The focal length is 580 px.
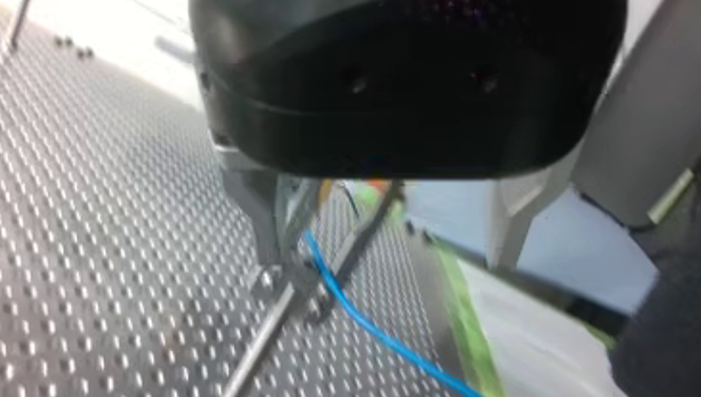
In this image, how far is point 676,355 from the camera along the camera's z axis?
2.442 ft

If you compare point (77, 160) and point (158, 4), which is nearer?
point (77, 160)

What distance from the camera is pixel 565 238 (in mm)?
1098

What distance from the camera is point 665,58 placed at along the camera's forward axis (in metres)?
1.277

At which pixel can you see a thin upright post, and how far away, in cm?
(258, 355), 21.7 cm

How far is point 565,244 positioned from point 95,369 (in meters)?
0.948

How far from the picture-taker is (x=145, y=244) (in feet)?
1.375

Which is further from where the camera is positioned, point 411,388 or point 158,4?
point 158,4

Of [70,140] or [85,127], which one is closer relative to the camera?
[70,140]

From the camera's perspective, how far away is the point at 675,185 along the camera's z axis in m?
1.219

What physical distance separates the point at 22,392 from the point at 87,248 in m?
0.140

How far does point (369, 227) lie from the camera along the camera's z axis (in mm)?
205

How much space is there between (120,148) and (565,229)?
883mm

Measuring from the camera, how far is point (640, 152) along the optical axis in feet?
4.292

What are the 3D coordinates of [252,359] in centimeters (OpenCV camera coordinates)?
(-3.7, 6.1, 21.7)

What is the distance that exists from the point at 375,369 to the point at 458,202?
67.6cm

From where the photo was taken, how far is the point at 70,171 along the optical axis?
46.0 centimetres

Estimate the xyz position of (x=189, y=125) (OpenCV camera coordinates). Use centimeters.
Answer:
(-20.4, -9.2, 74.1)

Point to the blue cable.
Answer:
(363, 321)
